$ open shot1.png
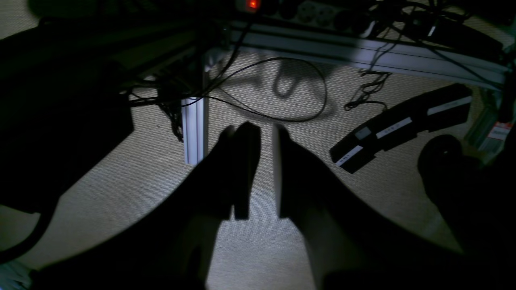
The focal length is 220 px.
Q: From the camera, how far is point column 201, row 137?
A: 632 mm
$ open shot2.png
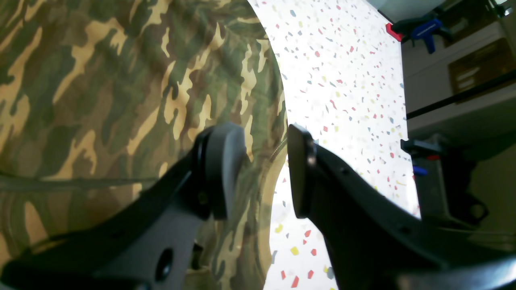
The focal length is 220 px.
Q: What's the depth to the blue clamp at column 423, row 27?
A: 578 mm
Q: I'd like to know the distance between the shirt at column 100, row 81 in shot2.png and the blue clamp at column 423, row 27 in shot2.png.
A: 736 mm
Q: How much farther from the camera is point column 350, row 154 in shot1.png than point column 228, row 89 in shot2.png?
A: 312 mm
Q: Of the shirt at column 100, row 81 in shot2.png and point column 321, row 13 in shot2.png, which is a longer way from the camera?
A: point column 321, row 13 in shot2.png
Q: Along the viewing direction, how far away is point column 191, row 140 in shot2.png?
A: 249 mm
